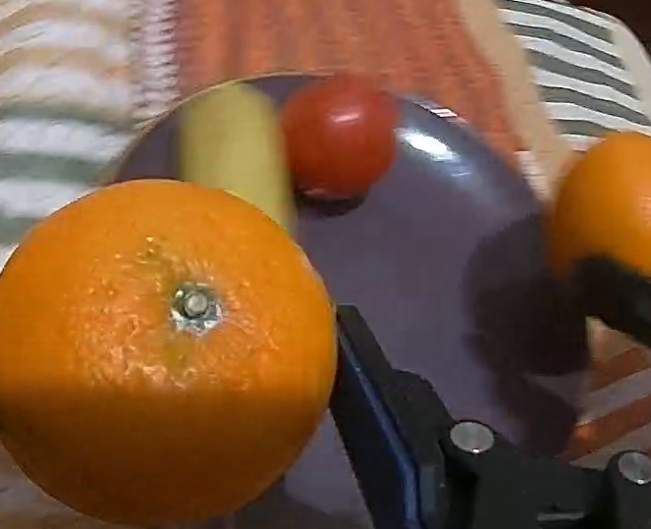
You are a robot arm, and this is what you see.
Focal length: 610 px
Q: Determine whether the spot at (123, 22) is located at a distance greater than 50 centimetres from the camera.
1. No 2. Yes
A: 1
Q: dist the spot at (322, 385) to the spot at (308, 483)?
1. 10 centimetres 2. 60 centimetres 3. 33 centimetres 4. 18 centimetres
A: 1
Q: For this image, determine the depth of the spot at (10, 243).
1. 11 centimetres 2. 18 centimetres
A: 2
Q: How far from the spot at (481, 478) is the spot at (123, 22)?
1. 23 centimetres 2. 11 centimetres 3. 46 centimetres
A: 1
